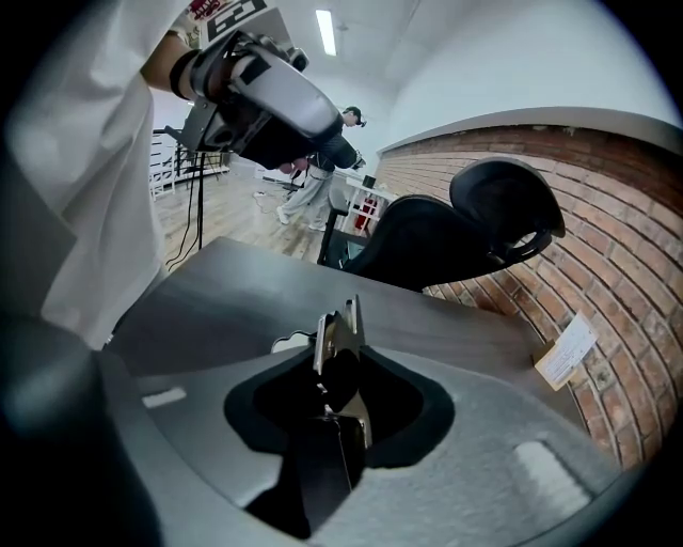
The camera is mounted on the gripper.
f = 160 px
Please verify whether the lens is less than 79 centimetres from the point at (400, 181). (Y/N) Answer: N
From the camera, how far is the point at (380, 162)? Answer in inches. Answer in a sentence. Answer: From the viewpoint of this photo, the point at (380, 162) is 115.8 inches away.
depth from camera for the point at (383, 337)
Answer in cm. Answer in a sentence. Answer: The point at (383, 337) sits 15.8 centimetres from the camera.
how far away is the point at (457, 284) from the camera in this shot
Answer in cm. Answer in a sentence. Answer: Relative to the camera, the point at (457, 284) sits at a depth of 67.2 centimetres.
